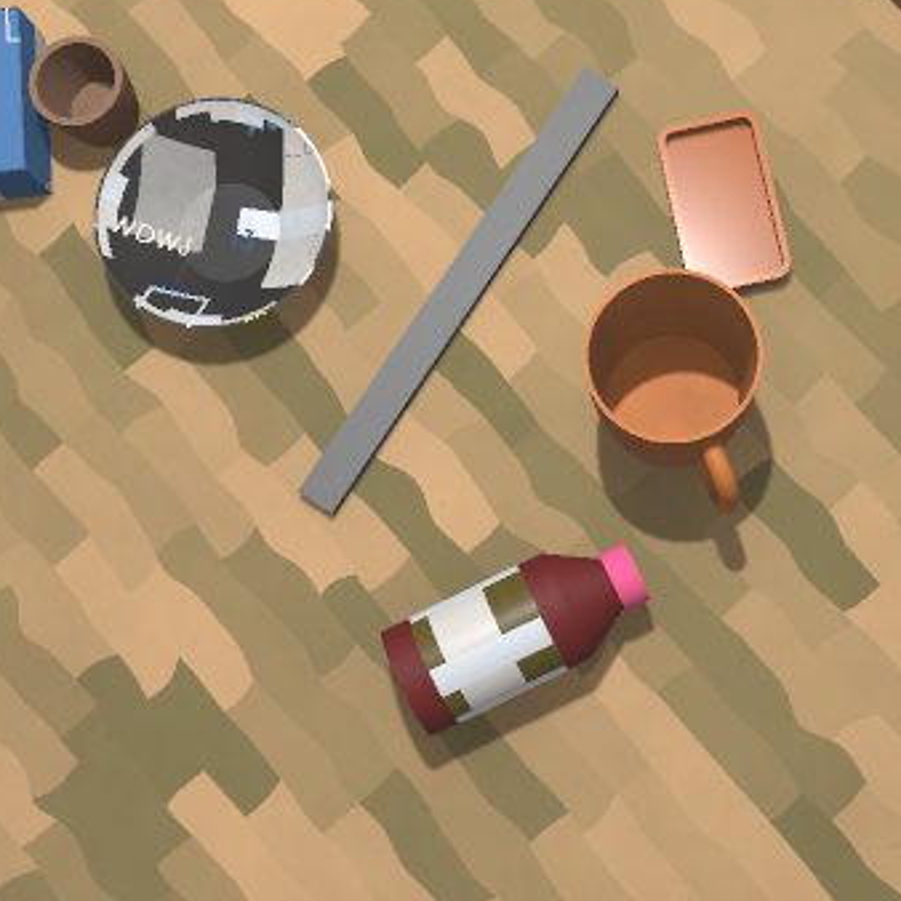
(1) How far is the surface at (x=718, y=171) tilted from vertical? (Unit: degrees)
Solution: about 90 degrees
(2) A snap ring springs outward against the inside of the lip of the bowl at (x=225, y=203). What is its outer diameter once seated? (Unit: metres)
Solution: about 0.118 m
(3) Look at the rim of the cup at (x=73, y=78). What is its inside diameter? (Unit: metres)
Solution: about 0.041 m
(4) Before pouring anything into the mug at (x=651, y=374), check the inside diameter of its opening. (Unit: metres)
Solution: about 0.076 m
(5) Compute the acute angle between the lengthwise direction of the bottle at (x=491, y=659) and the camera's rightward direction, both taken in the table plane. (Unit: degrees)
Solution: about 25 degrees
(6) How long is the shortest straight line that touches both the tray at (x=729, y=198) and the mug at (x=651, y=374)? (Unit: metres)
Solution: about 0.018 m
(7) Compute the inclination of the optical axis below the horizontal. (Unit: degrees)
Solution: about 76 degrees
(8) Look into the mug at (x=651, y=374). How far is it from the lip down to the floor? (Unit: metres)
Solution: about 0.085 m
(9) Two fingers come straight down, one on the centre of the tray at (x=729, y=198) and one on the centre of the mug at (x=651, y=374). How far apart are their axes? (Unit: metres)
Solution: about 0.103 m
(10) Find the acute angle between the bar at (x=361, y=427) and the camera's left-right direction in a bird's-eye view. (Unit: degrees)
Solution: about 56 degrees
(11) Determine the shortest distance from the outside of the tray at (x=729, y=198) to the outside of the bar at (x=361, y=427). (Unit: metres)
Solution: about 0.033 m
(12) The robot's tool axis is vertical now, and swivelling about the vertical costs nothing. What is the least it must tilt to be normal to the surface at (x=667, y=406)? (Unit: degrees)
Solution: about 0 degrees
